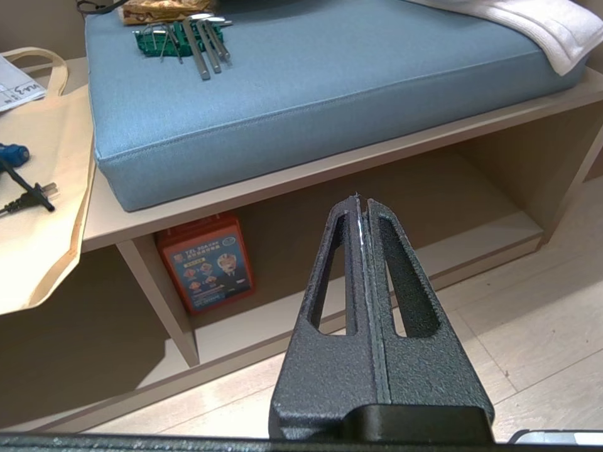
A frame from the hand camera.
> Which lies at a shorter distance from the camera: pixel (463, 51) or pixel (187, 365)?
pixel (463, 51)
> I'm wondering how far pixel (187, 365) is from pixel (472, 265). In millimetres, please. Number only.
612
> Which is further off, pixel (519, 410) or pixel (472, 265)?
pixel (472, 265)
> Judge whether pixel (176, 321) lies more than 1200 mm away from the camera. (yes/no)
no
> Length of the straight line joining pixel (197, 385) and pixel (463, 51) (millimetres)? Number only.
730
